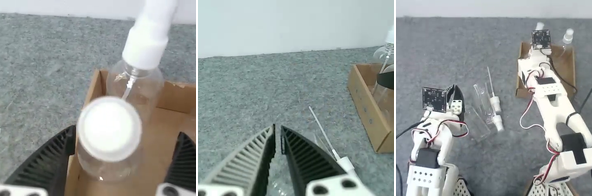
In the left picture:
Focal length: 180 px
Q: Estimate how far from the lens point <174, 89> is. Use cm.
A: Around 18.4 cm.
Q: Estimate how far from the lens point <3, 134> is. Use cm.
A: Around 21.2 cm.
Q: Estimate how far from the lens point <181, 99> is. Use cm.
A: Around 19.3 cm.
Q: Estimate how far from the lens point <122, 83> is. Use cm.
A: Around 12.7 cm.
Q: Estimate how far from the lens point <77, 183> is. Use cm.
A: Around 18.1 cm.
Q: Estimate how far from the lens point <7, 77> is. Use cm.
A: Around 25.4 cm.
